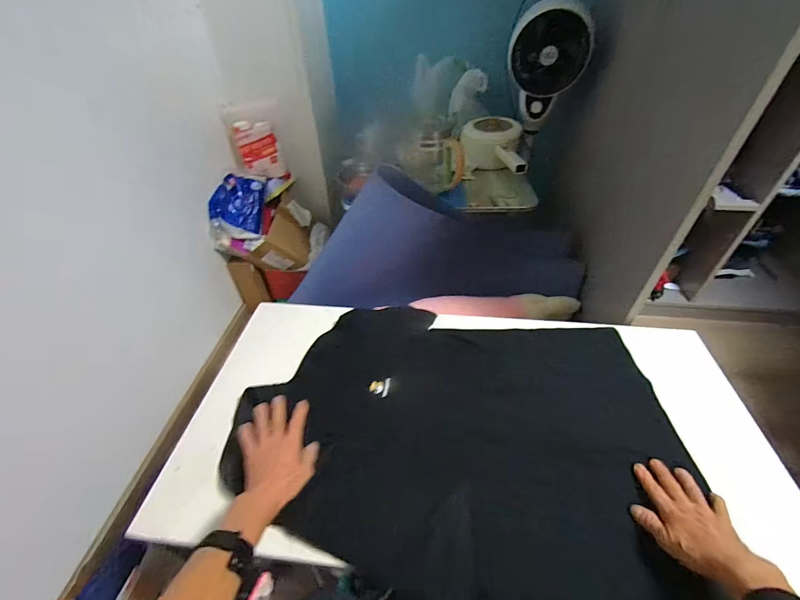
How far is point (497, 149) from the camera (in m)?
1.07
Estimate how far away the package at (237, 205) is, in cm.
121.0
